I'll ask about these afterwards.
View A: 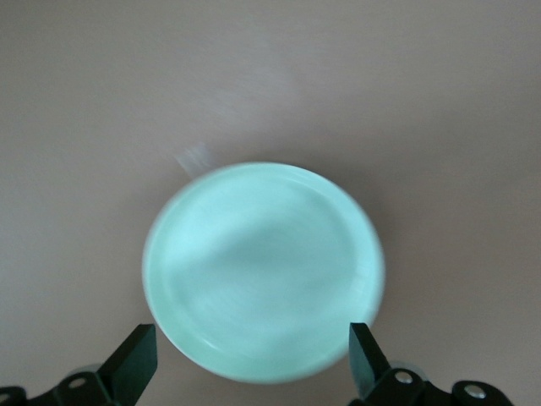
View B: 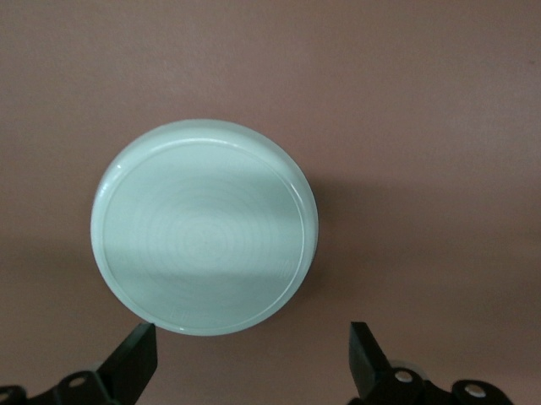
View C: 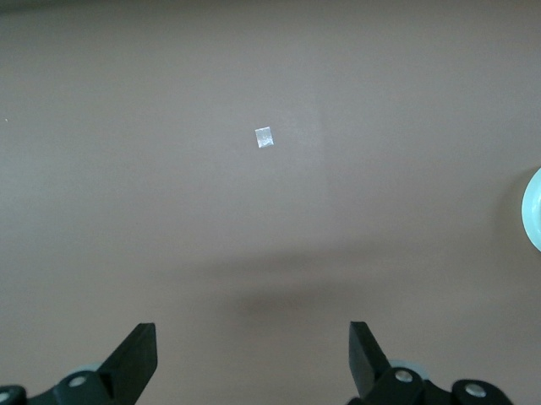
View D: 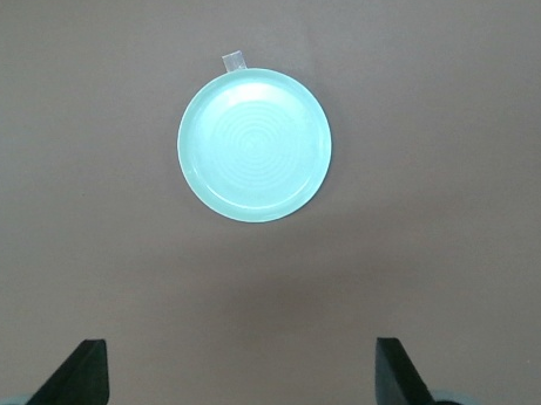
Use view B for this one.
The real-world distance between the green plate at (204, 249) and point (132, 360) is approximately 5.2 inches.
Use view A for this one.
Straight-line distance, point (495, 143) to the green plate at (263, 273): 8.4 inches.
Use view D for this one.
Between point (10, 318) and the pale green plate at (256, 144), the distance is 15.7 inches.
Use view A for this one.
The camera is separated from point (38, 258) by 10.3 inches.
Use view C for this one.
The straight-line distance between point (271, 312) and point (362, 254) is 7.0 inches.
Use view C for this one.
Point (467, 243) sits 20.5 inches from the camera.
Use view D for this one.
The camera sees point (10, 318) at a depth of 23.8 inches.
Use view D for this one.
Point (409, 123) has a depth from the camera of 21.5 inches.
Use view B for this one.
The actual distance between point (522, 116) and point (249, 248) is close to 9.9 inches.
